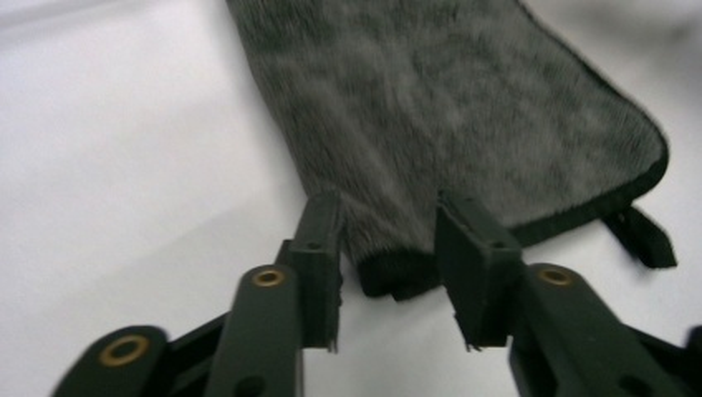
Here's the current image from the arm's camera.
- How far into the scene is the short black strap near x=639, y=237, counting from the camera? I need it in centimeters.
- Its depth is about 15.1 centimeters.
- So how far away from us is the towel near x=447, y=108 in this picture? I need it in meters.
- Close to 0.162 meters.
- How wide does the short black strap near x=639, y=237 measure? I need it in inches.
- Somewhere near 0.7 inches.
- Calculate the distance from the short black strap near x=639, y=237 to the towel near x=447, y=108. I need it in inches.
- Roughly 3.9 inches in a straight line.
